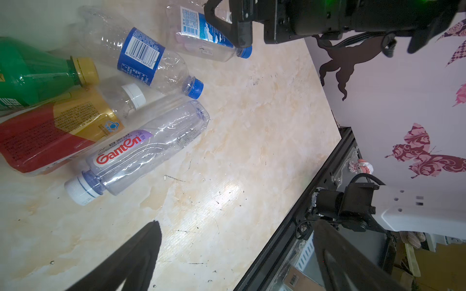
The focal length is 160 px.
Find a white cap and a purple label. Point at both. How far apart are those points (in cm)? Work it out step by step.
White cap: at (133, 91), depth ~ 21.0 cm
Purple label: at (125, 144), depth ~ 19.4 cm
Offset across the image ~ 6.4 cm
Depth offset = 21.0 - 19.4 = 1.6 cm
Straight-line distance = sqrt(offset across the image**2 + depth offset**2) = sqrt(6.4**2 + 1.6**2) = 6.6 cm
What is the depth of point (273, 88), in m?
0.409
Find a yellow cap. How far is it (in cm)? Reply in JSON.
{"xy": [85, 66], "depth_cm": 18.5}
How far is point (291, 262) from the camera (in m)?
0.375
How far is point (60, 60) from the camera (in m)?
0.179
